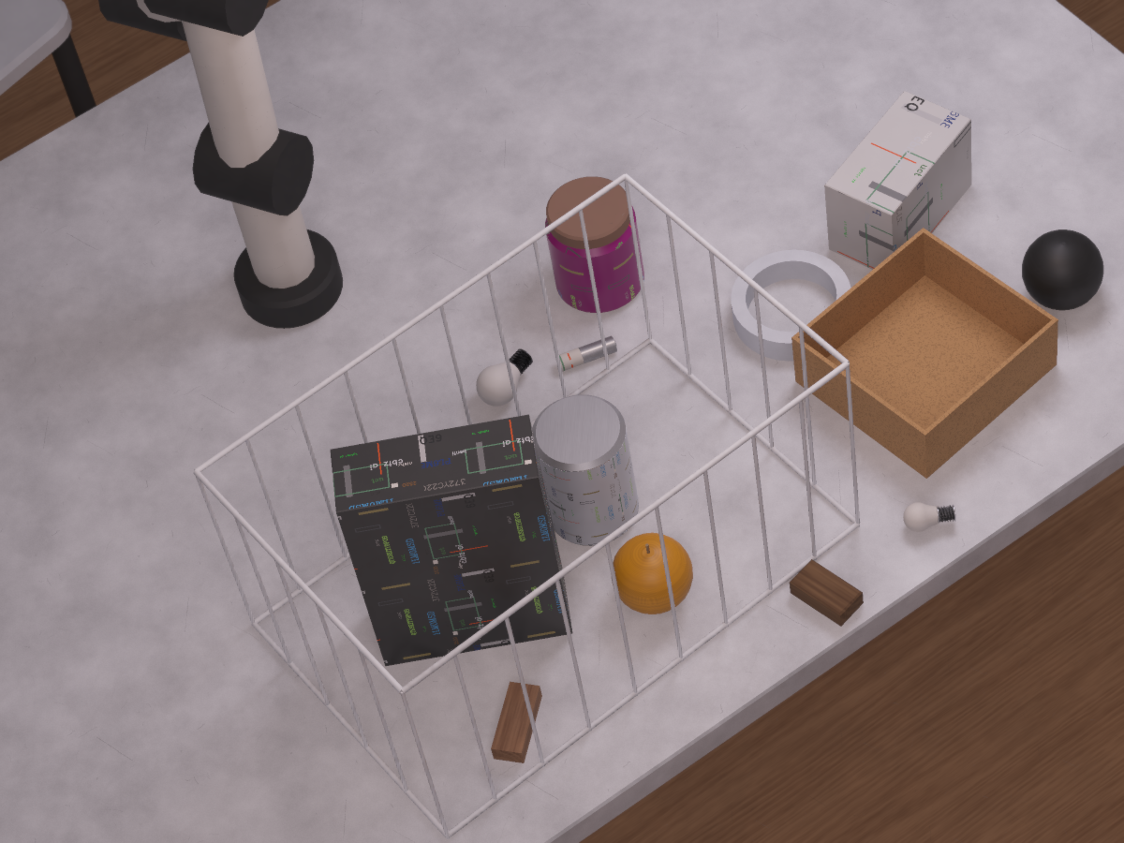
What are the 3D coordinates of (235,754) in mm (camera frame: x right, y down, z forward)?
(-252, 257, 2198)

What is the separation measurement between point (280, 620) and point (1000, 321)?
0.638 meters

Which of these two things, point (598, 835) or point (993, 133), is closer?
point (993, 133)

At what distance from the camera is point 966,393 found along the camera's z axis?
231.7 centimetres

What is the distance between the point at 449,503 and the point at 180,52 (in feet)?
6.294

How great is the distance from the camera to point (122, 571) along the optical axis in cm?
231.6

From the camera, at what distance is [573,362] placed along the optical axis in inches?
93.57

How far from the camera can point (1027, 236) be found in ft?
7.913

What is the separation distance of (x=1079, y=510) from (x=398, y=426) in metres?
1.130

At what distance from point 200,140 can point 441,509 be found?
17.25 inches

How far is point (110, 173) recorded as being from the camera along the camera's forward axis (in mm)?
2586

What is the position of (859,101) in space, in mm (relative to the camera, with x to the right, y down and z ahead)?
(264, -284, 2528)

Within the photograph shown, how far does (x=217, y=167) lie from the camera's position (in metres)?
2.321

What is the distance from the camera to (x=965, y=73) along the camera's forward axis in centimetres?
253.3

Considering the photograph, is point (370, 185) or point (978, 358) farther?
point (370, 185)

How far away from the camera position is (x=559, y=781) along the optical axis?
2.149 meters

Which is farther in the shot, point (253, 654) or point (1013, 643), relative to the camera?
point (1013, 643)

